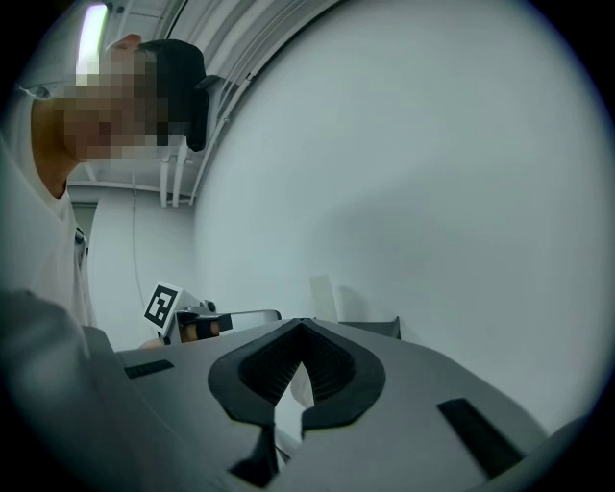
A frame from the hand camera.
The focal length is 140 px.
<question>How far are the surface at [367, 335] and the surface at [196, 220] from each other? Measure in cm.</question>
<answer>212.5</answer>
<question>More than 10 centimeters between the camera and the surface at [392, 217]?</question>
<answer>yes</answer>
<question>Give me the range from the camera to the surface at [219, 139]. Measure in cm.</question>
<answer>106.8</answer>
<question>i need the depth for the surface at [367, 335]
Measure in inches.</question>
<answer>3.0</answer>
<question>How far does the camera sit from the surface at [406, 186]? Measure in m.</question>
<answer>0.191</answer>
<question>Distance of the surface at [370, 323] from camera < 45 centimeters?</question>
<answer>yes</answer>
